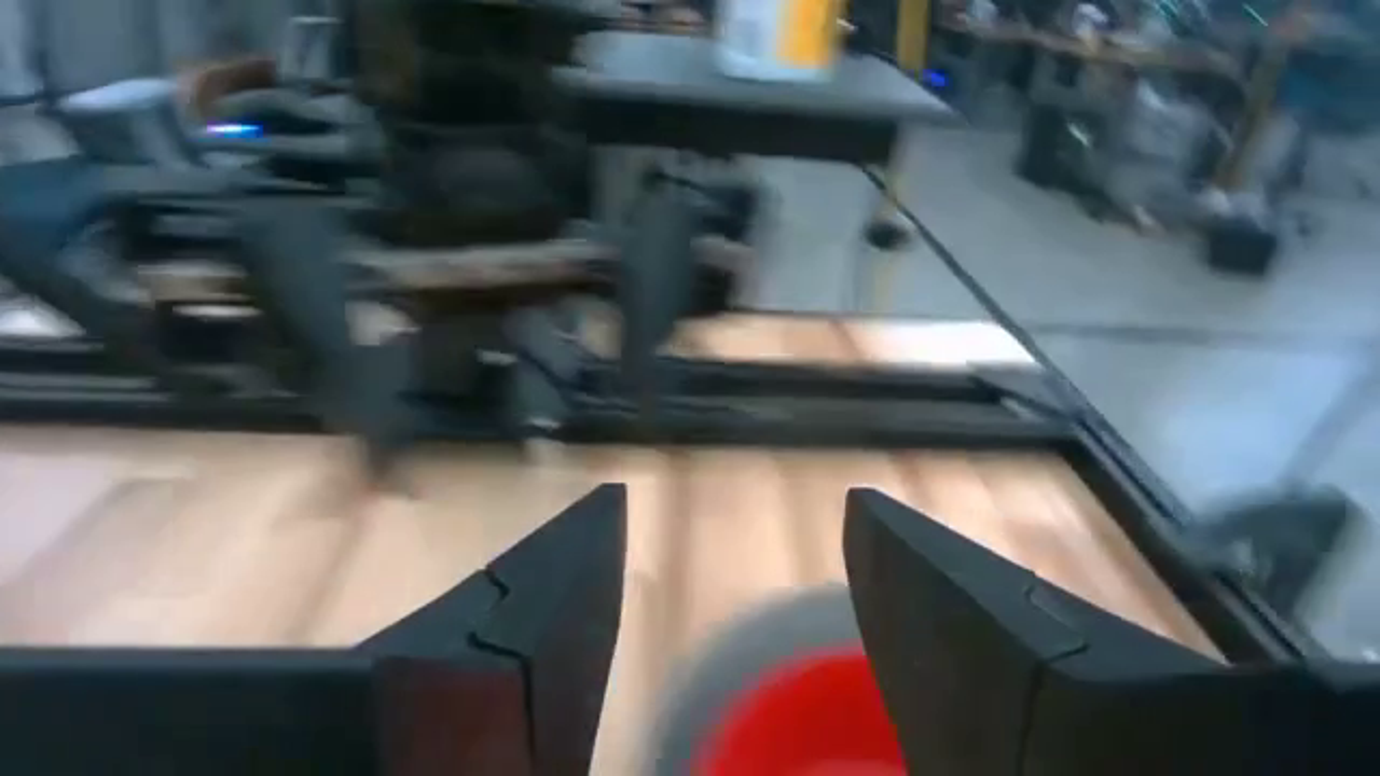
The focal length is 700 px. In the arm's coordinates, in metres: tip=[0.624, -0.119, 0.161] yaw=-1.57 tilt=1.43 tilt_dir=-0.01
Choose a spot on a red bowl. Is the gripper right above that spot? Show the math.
Red bowl: pixel (824, 723)
Where the gripper would land: below the picture
Error right in the picture: about 0.038 m
Error up in the picture: about 0.048 m
Picture right, in the arm's axes = (cos(yaw), sin(yaw)) = (cos(-1.57), sin(-1.57)) = (0.001, -1.000)
Picture up, in the arm's axes = (-sin(yaw), cos(yaw)) = (1.000, 0.001)
Move = error right * picture right + error up * picture up = 0.038 * (0.001, -1.000) + 0.048 * (1.000, 0.001) = (0.048, -0.038) m
New position = tip + move = (0.624, -0.119) + (0.048, -0.038) = (0.672, -0.157) m
Length of the move = sqrt(0.048^2 + (-0.038)^2) = 0.061 m
Lined up (within 0.02 m)? 0.061 >= 0.02, so no
